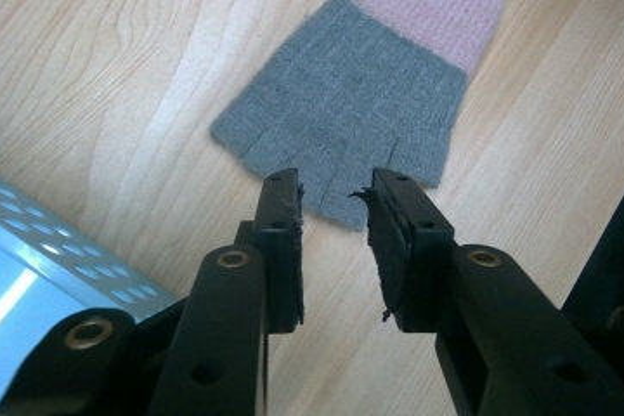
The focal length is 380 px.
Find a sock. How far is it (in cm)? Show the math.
Pixel: (344, 110)
Endpoints: (306, 23), (446, 147)
Size in pixels = sqrt((446 - 306)^2 + (147 - 23)^2) = 187 px
Actual size: about 10.1 cm
Depth = focal length * actual size / size in pixels = 380 * 10.1 / 187 = 20.5 cm
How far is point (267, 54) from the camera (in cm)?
20.3
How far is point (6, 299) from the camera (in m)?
0.177
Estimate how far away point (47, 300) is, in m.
0.179
